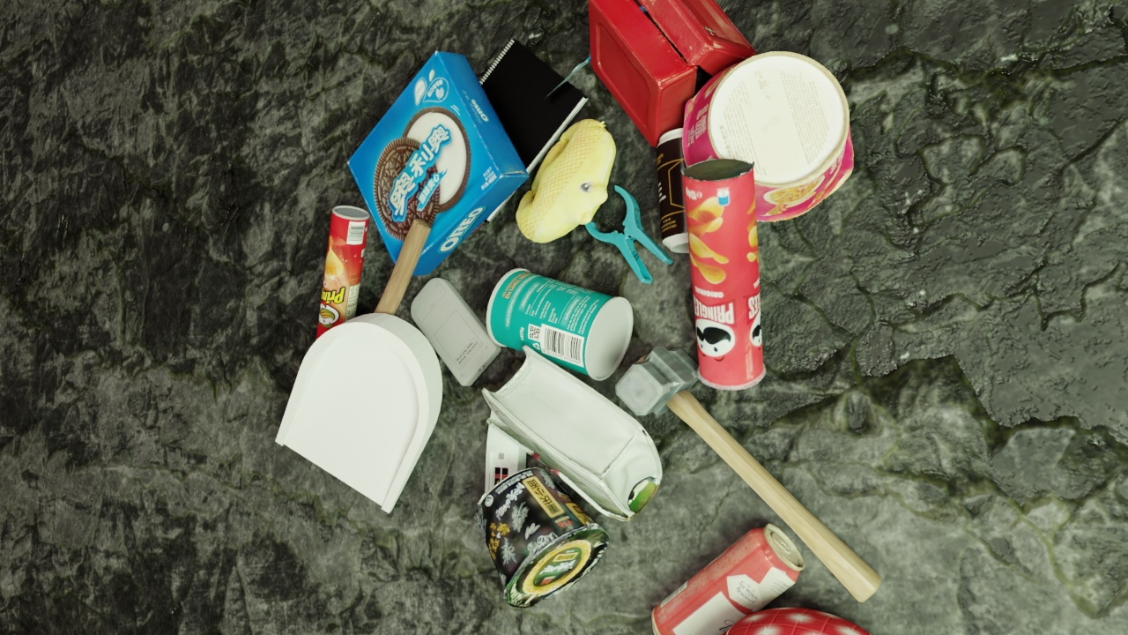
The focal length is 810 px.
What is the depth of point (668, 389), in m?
0.812
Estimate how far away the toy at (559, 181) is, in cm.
98.9
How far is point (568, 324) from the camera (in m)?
0.914
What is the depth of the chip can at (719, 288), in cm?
81.7
